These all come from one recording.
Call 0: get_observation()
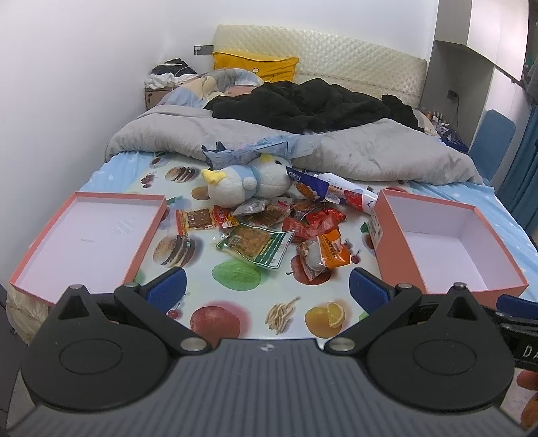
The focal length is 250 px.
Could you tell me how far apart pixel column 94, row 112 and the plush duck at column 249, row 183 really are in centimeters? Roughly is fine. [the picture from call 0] 120 centimeters
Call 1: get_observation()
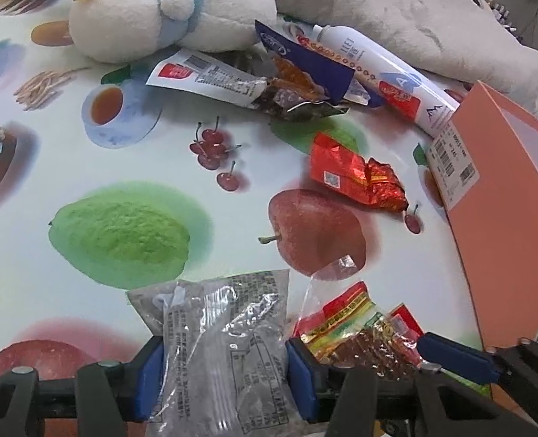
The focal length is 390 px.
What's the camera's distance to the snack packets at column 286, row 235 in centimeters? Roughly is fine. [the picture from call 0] 52 centimeters
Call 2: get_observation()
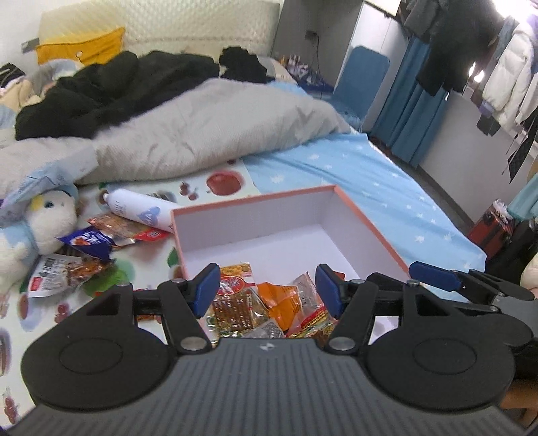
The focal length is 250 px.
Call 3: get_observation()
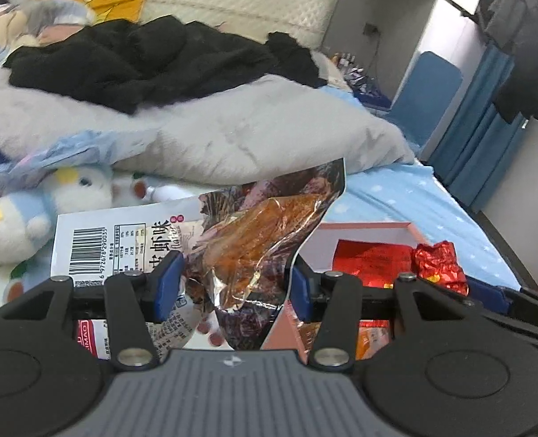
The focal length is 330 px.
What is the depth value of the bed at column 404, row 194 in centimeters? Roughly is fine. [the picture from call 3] 94 centimeters
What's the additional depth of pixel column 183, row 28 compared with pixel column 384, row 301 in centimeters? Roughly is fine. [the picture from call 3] 73 centimeters
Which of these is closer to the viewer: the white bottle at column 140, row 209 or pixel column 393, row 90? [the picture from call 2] the white bottle at column 140, row 209
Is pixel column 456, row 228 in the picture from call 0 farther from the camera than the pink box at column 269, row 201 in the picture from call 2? yes
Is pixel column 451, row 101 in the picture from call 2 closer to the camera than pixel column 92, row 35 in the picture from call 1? no
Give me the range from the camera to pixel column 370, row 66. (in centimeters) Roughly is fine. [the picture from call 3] 209 centimeters
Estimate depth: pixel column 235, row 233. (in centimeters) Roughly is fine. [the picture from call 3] 15 centimeters
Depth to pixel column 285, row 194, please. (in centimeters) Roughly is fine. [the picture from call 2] 47 centimeters
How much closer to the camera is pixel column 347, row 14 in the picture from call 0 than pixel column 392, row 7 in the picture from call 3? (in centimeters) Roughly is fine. 30 centimeters
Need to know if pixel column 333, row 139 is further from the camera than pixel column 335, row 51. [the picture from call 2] no
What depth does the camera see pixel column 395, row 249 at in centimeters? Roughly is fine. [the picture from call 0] 44 centimeters
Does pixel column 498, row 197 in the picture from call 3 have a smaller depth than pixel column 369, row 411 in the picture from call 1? no
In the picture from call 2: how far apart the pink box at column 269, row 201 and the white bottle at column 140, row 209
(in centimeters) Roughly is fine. 25 centimeters
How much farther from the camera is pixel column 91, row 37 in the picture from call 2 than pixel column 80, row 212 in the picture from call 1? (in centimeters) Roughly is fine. 77 centimeters
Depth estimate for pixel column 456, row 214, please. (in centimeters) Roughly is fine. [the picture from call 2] 183 centimeters
